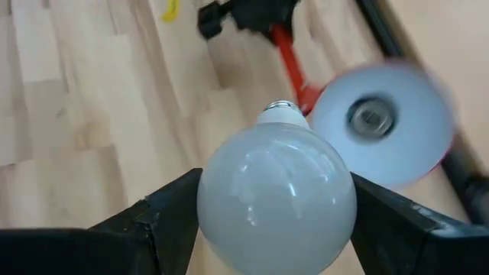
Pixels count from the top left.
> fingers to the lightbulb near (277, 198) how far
I estimate 33 mm.
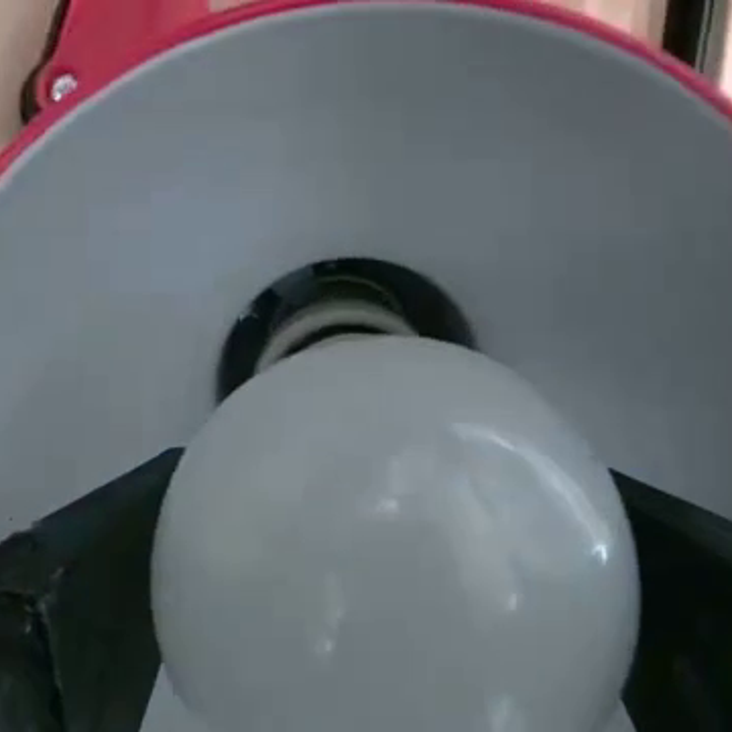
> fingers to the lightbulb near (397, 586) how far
I estimate 41 mm.
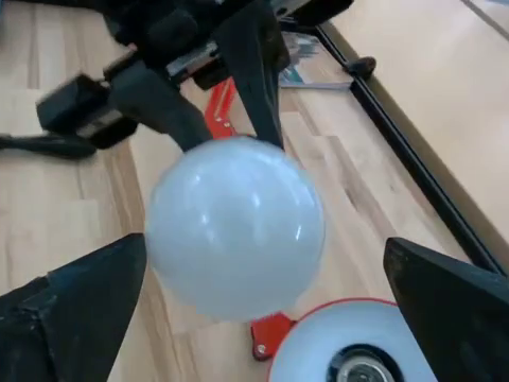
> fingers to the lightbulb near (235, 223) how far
I estimate 16 mm.
